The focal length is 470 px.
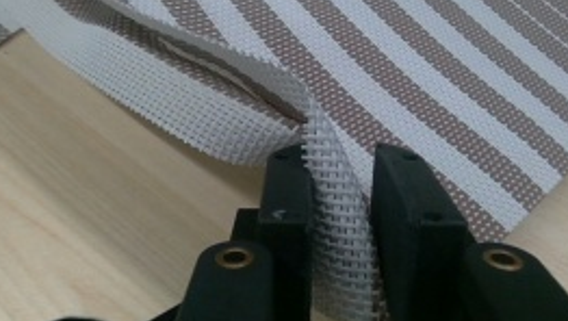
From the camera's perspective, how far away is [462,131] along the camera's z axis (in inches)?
6.26

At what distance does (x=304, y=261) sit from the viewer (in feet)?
0.247

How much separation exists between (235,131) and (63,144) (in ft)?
0.236

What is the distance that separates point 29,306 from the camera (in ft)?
0.445

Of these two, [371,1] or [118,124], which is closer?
[118,124]

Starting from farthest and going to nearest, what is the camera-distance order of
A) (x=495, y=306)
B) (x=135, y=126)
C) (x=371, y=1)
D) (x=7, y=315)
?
1. (x=371, y=1)
2. (x=135, y=126)
3. (x=7, y=315)
4. (x=495, y=306)

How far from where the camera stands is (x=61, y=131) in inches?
6.39

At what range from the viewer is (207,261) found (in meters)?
0.070

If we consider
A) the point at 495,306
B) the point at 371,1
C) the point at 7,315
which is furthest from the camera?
the point at 371,1

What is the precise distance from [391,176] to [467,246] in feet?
0.066

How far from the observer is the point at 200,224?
14.7cm

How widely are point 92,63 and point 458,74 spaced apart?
0.416ft

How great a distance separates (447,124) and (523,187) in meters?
0.032

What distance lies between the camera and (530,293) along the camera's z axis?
62 mm

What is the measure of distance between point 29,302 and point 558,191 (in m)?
0.166

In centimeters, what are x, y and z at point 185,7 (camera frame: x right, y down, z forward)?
(-3.7, -5.8, 17.7)

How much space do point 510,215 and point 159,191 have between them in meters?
0.108

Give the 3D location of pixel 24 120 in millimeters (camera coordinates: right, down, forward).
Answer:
(-90, -14, 164)

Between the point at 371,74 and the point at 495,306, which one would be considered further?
the point at 371,74

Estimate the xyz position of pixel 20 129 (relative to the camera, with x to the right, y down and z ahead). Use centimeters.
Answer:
(-9.1, -1.1, 16.3)

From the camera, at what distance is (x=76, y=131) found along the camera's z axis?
0.162 meters

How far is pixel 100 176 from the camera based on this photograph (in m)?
0.155
